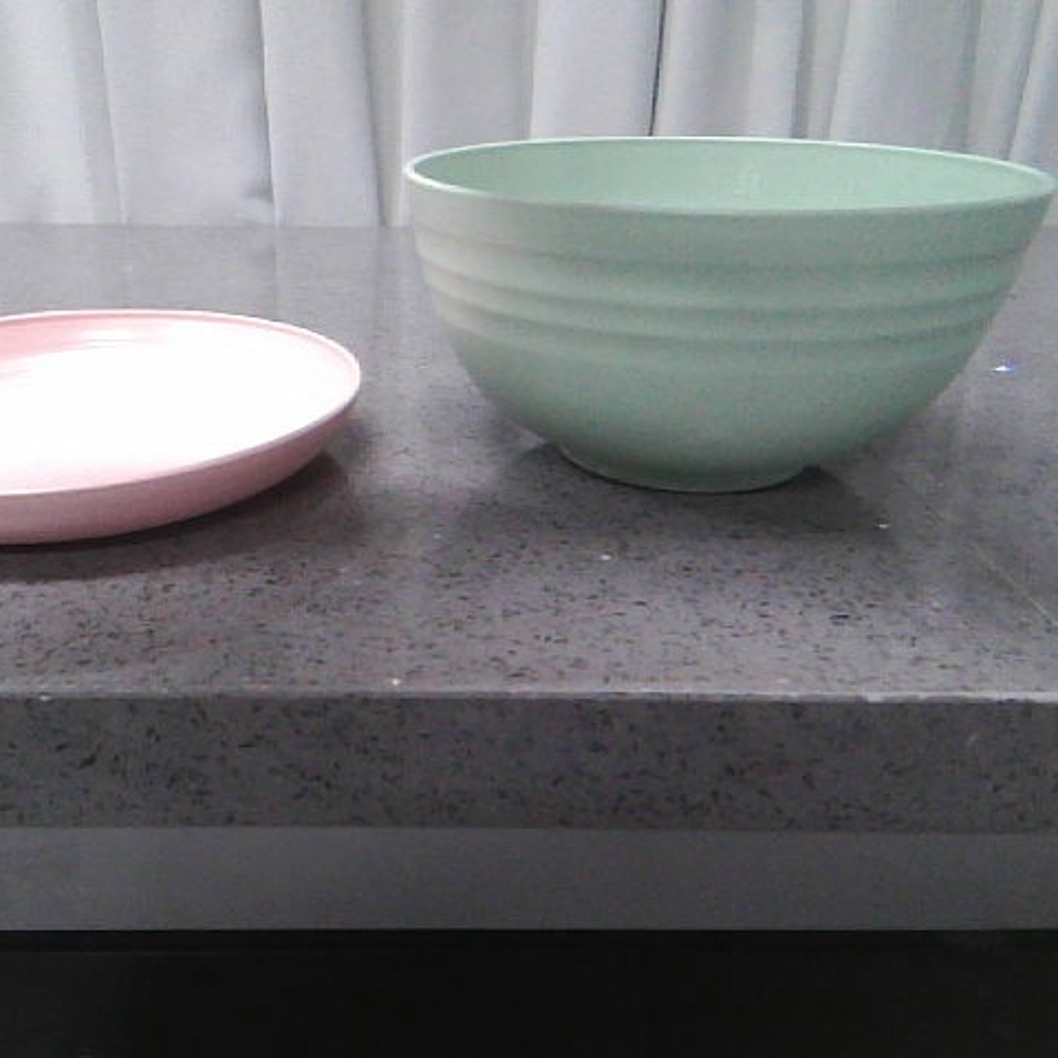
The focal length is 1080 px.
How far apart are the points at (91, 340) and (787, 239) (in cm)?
29.8
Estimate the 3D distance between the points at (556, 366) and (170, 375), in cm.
20.4
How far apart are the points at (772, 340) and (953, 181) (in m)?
0.153
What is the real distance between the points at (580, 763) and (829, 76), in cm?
74.5
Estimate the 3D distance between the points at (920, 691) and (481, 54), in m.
0.675
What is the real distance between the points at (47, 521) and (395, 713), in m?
0.109
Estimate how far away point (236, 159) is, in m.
0.817
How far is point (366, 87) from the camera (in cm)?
81.9
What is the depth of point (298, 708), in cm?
25.1
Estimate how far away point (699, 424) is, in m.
0.301
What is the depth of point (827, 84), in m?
0.824
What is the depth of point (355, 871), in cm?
29.5
